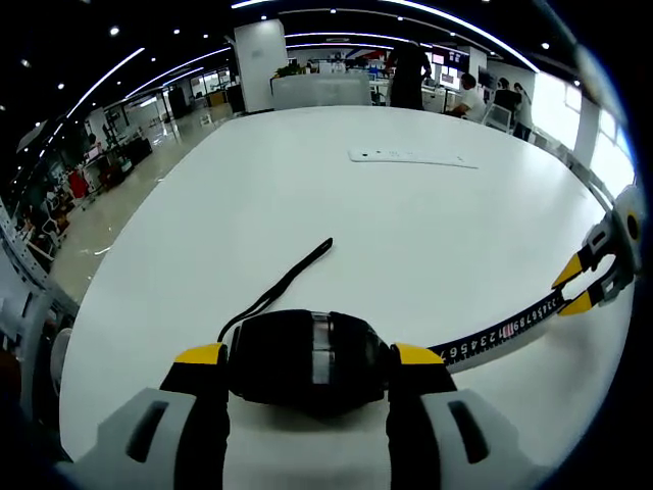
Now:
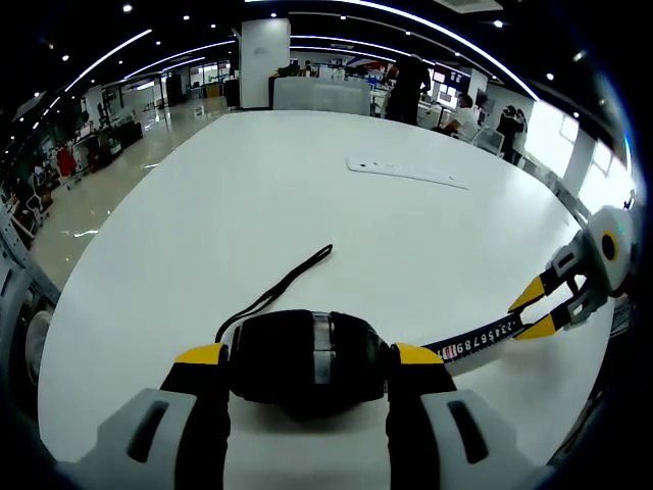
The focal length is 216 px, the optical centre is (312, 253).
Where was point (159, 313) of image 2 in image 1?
[169, 320]
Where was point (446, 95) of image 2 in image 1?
[448, 76]
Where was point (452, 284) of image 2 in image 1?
[464, 270]
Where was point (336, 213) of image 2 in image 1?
[338, 207]
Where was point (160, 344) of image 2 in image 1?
[170, 349]
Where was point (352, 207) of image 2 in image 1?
[355, 199]
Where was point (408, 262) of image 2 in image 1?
[416, 251]
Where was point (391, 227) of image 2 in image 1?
[396, 215]
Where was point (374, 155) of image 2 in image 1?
[378, 144]
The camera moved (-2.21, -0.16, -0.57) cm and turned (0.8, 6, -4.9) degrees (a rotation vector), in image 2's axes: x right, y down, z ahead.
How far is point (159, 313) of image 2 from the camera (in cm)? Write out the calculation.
In image 1: (169, 320)
Lens distortion: too large to triangulate
Depth by eye ≈ 17.3 cm
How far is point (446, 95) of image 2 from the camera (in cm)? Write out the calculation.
In image 1: (448, 76)
Lens distortion: too large to triangulate
Depth by eye ≈ 284.4 cm
